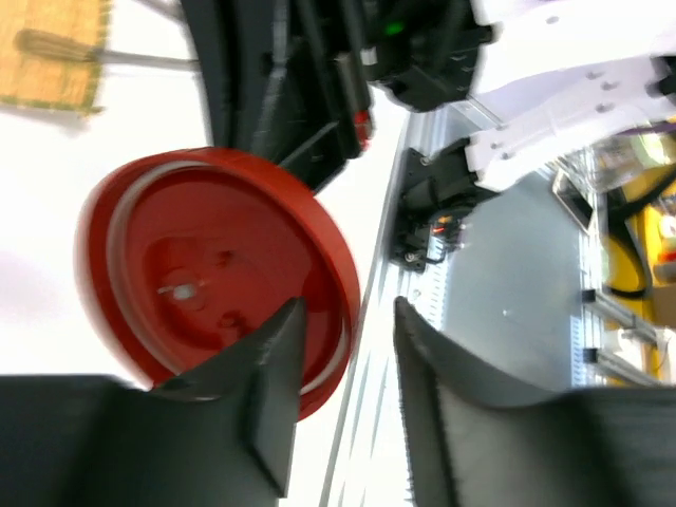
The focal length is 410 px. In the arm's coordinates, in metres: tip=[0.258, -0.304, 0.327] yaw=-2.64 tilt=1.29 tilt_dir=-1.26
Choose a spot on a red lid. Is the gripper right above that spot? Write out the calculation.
Red lid: at (203, 238)
Where the gripper would land: (345, 307)
Error right in the picture ≈ -0.046 m
Error up in the picture ≈ 0.028 m
Picture right, in the arm's axes = (cos(yaw), sin(yaw)) = (cos(-2.64), sin(-2.64)) = (-0.877, -0.481)
Picture up, in the arm's axes = (-sin(yaw), cos(yaw)) = (0.481, -0.877)
Move = error right * picture right + error up * picture up = -0.046 * (-0.877, -0.481) + 0.028 * (0.481, -0.877) = (0.054, -0.002) m
Target = tip + move = (0.258, -0.304) + (0.054, -0.002) = (0.312, -0.306) m
Distance to move = sqrt(0.054^2 + (-0.002)^2) = 0.054 m
Lined up (within 0.02 m)? 0.054 >= 0.02, so no
